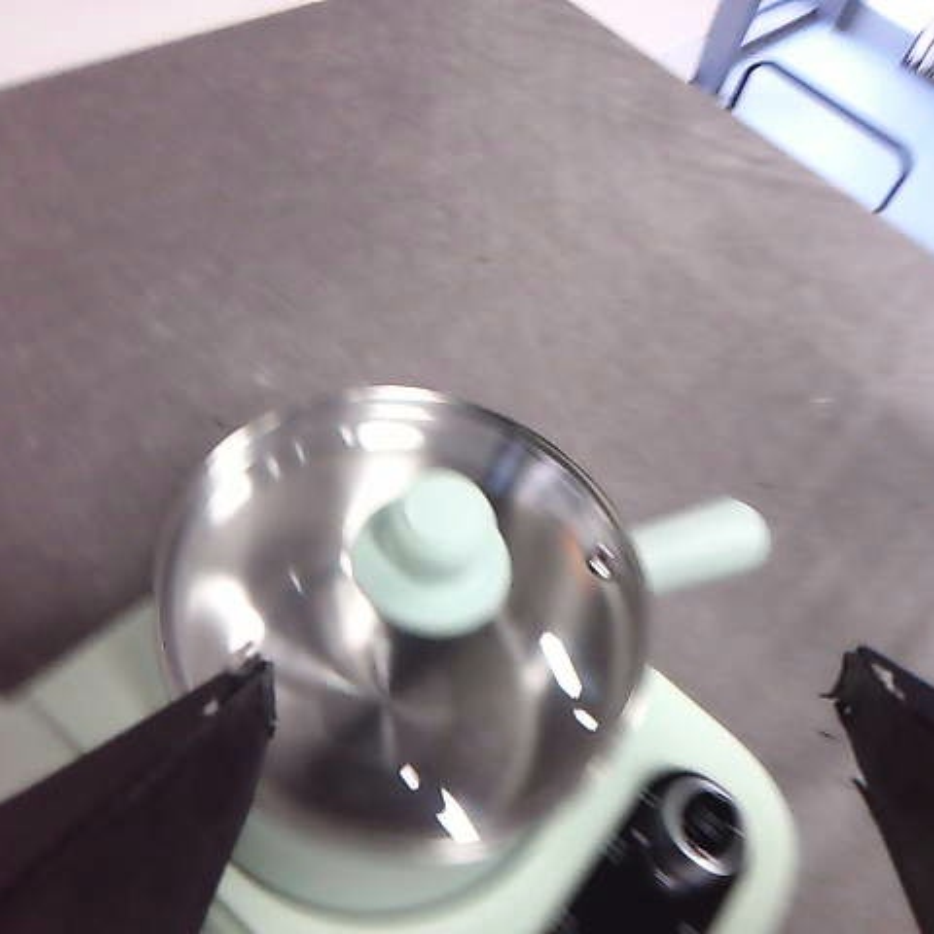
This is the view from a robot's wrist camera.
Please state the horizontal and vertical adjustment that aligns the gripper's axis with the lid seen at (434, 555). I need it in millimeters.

37 millimeters to the left / 42 millimeters down

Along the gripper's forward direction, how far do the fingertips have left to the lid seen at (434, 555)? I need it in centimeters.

around 12.5 centimeters

